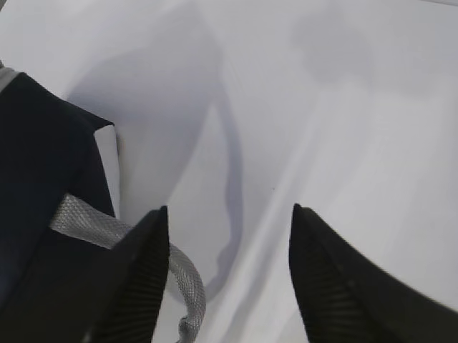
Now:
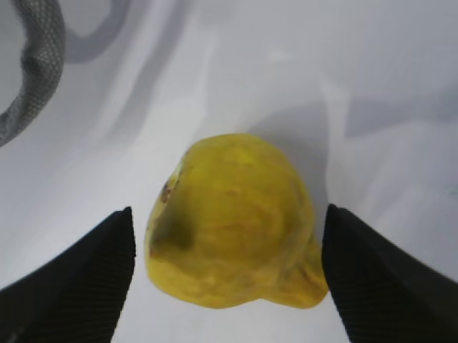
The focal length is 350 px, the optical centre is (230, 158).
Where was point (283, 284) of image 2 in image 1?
out of view
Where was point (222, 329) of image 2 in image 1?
out of view
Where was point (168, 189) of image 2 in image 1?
out of view
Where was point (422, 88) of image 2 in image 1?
out of view
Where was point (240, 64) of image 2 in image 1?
hidden
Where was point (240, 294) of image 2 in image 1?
out of view
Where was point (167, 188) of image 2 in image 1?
out of view
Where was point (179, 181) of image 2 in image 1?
out of view
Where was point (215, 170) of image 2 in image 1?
out of view
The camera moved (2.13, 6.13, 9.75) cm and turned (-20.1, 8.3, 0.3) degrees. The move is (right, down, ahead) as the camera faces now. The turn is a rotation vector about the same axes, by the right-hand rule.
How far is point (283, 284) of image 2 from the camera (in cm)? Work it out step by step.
Same point in image 1: out of view, so can't triangulate
Depth by eye ~ 14.1 cm
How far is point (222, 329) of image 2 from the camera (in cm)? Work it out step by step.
Same point in image 1: out of view, so can't triangulate
Depth by eye ~ 19.1 cm
